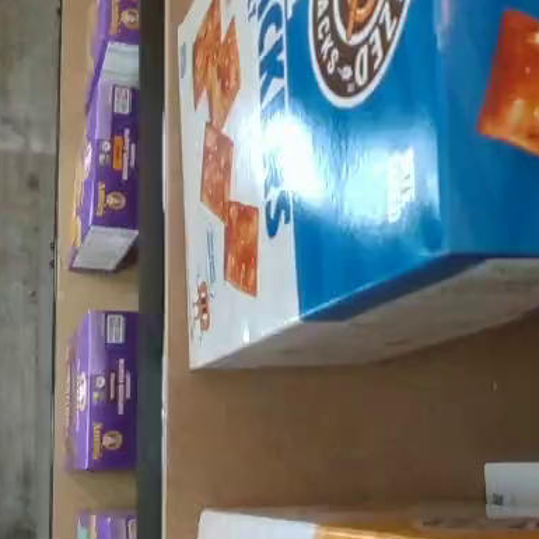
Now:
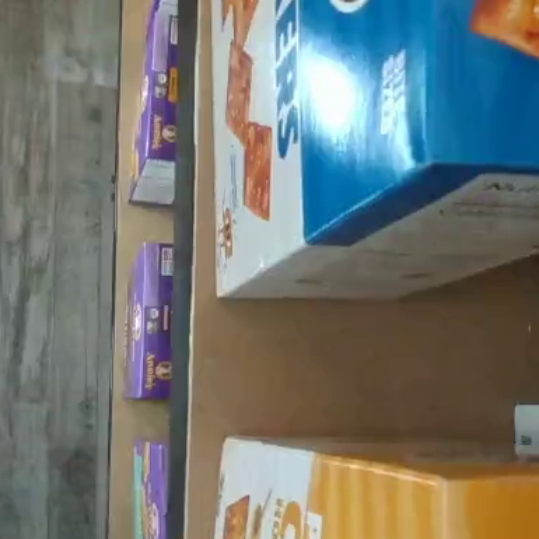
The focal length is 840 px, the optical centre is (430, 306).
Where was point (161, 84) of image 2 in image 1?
[105, 152]
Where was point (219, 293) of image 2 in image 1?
[192, 365]
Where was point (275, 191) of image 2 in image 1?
[263, 268]
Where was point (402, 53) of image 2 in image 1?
[409, 151]
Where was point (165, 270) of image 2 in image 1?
[112, 338]
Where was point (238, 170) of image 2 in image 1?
[217, 245]
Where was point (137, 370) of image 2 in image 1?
[83, 440]
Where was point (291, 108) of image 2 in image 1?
[282, 191]
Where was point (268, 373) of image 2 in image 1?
[242, 443]
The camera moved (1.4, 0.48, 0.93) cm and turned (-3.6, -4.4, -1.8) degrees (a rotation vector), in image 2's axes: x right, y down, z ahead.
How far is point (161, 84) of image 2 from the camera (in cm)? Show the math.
In image 1: (105, 152)
Lens distortion: small
With the camera's turn undone = (105, 152) rotated by (3.6, 4.4, 1.8) degrees = (179, 92)
Shift in x = 179 − 161 = 18 px
Pixels from centre = 179 − 430 = -251 px
Depth = (focal length × move right − pixels from centre × move ahead) ÷ shift = (840 × 1.4 − (-251) × 0.93) ÷ 18 = (1176 − (-233.43)) ÷ 18 = 1409.43 ÷ 18 = 78.3 cm
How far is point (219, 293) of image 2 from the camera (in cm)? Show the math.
In image 1: (192, 365)
Lens distortion: small
With the camera's turn undone = (192, 365) rotated by (3.6, 4.4, 1.8) degrees = (260, 305)
Shift in x = 260 − 219 = 41 px
Pixels from centre = 260 − 430 = -170 px
Depth = (focal length × move right − pixels from centre × move ahead) ÷ shift = (840 × 1.4 − (-170) × 0.93) ÷ 41 = (1176 − (-158.1)) ÷ 41 = 1334.1 ÷ 41 = 32.5 cm
